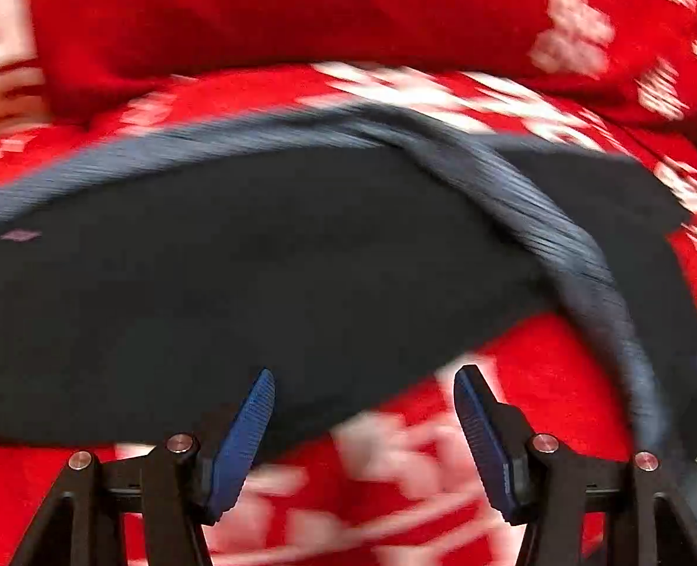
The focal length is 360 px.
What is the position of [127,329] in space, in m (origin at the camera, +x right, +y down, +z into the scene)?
(-0.109, 0.023, 0.154)

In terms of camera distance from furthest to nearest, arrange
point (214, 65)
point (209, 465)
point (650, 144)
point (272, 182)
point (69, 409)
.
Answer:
point (650, 144) → point (214, 65) → point (272, 182) → point (69, 409) → point (209, 465)

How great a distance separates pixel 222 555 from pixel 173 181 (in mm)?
208

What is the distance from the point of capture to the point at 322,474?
151mm

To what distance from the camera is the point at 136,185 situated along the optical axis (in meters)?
0.198

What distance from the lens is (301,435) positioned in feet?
0.489

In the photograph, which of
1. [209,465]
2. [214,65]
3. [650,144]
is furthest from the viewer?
[650,144]

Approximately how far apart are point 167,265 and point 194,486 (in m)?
0.136

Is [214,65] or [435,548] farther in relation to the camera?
[214,65]

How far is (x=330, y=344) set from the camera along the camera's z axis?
0.160 m

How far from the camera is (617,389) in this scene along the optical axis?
0.603 feet

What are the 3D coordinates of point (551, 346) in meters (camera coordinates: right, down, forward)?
(0.126, 0.040, 0.198)

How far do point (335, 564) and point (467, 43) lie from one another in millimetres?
512

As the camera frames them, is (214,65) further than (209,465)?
Yes

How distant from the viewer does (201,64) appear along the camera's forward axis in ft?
1.033

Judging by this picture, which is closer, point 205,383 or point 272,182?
point 205,383

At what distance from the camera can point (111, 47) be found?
25.3 centimetres

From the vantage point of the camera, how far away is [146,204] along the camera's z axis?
19.1 centimetres

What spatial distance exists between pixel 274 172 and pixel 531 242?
16.2cm

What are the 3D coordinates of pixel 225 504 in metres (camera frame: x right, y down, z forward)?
(-0.028, 0.050, 0.067)

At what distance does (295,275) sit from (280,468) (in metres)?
0.093

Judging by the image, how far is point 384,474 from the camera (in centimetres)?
15.5

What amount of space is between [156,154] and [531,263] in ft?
0.815
